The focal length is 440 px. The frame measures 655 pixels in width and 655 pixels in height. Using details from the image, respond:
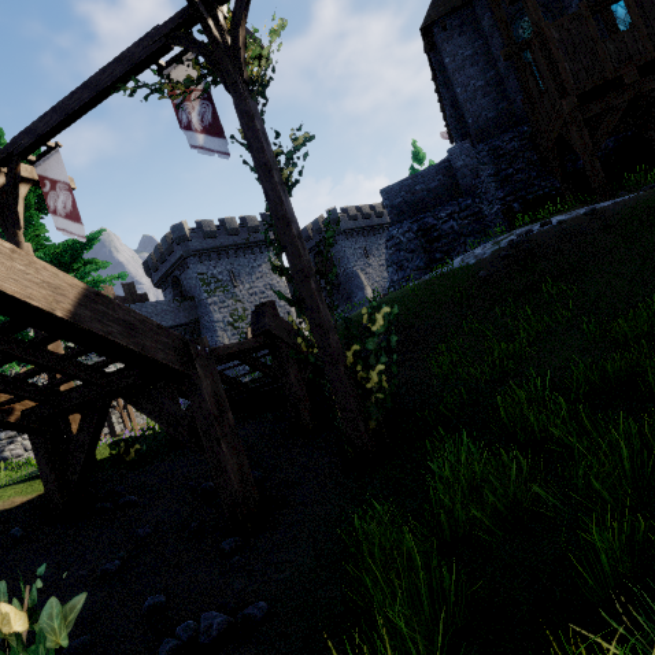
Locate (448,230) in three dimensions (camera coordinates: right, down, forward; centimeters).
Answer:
(517, -417, 1887)

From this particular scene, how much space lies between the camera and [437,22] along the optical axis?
19599 millimetres

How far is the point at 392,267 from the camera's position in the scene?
1951 cm

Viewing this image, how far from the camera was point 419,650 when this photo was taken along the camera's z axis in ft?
9.27

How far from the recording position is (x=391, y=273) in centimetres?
1962

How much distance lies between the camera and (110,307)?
4.74 m

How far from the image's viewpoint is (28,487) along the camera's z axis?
7818 mm

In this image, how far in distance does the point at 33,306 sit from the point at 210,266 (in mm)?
39833

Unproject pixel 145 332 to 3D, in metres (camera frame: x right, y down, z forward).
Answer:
(-2.15, 0.05, 5.11)

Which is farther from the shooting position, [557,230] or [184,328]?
[184,328]

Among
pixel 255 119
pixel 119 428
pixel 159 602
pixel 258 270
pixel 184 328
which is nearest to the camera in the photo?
pixel 159 602

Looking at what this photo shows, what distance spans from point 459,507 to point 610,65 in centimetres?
1340

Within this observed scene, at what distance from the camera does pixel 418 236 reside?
62.7 feet

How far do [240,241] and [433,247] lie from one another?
29265 mm

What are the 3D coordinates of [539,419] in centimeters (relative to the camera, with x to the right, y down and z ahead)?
(256, 111, 545)

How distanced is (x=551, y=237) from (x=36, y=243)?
44.2ft

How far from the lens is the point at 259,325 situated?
7962mm

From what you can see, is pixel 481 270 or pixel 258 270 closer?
pixel 481 270

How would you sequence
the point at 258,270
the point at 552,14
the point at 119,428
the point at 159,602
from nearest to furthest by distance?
the point at 159,602
the point at 552,14
the point at 119,428
the point at 258,270

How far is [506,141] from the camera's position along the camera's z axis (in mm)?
18752

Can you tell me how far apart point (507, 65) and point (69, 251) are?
61.2 ft

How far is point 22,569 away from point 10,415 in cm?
209

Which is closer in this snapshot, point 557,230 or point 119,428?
point 557,230
